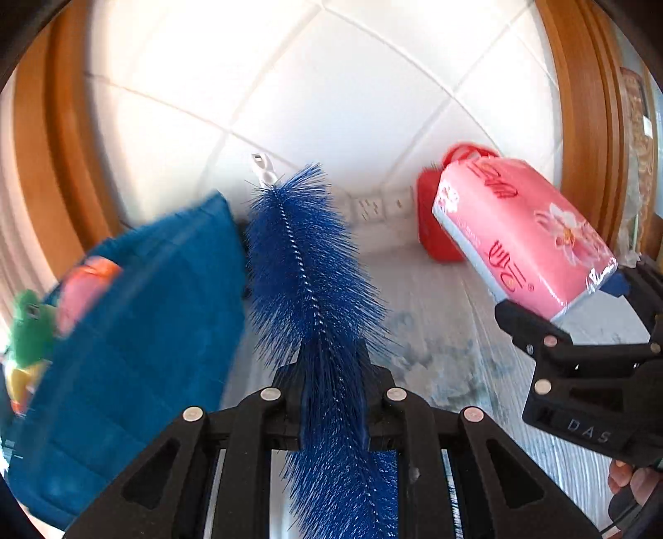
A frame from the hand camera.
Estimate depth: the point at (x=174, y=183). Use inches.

22.6

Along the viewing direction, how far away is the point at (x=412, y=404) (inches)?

2.8

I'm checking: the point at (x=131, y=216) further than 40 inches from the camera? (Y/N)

N

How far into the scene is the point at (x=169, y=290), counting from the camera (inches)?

9.9

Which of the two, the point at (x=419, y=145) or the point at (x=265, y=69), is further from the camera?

point at (x=419, y=145)

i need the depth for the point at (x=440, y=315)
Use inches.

18.7

